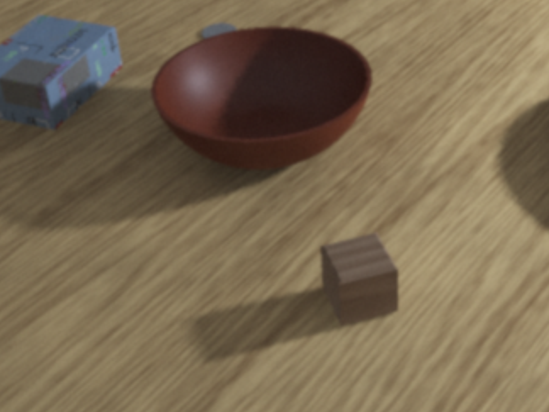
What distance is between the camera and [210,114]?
2.210 ft

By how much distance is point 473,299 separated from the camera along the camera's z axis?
0.535m

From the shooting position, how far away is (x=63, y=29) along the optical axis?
72.5 cm

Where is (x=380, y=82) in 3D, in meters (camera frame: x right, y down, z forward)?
(0.071, -0.083, 0.706)

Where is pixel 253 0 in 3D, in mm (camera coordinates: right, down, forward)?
(-16, -158, 813)

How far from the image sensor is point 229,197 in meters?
0.617

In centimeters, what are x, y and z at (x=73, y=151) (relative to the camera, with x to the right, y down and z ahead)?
(-12.5, -3.4, 66.6)

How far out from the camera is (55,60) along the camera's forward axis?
2.272 ft

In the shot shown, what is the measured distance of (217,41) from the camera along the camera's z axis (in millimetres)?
681

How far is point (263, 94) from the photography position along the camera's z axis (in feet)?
2.259

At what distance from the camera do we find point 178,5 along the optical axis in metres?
0.815

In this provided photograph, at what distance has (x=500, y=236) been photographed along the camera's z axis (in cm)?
57.2
